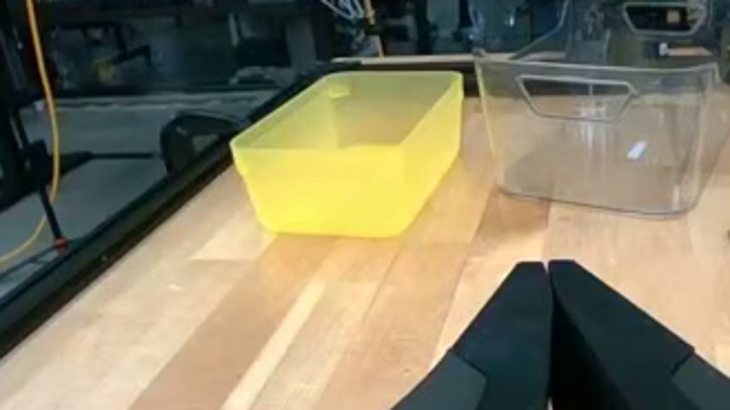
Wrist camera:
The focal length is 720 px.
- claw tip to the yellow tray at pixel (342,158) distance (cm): 37.0
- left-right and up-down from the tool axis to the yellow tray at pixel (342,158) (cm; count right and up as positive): -9.6, -10.0
